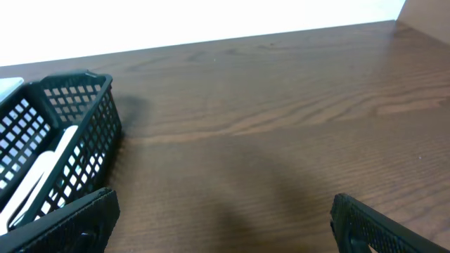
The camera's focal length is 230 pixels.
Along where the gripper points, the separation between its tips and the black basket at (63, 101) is 247 millimeters.
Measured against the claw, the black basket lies left.
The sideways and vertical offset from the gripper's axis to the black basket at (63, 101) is 238 millimeters left and 36 millimeters down.
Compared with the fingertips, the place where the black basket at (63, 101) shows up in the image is higher.
